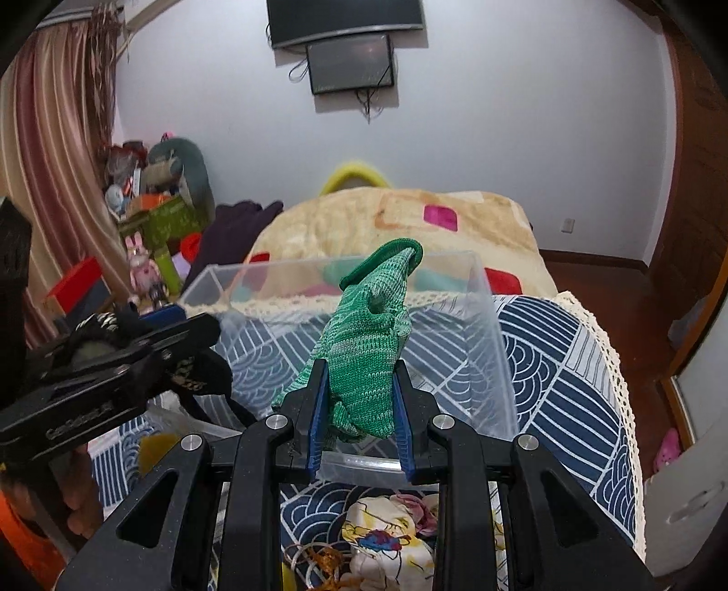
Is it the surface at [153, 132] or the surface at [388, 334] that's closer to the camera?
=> the surface at [388, 334]
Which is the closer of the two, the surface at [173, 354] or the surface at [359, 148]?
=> the surface at [173, 354]
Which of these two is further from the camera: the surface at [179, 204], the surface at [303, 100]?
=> the surface at [179, 204]
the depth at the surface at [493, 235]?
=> 60.3 centimetres
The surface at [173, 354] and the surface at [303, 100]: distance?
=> 146.8 centimetres
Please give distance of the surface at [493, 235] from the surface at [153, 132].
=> 203.0 centimetres
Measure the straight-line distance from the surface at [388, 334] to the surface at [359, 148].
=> 140.6 centimetres
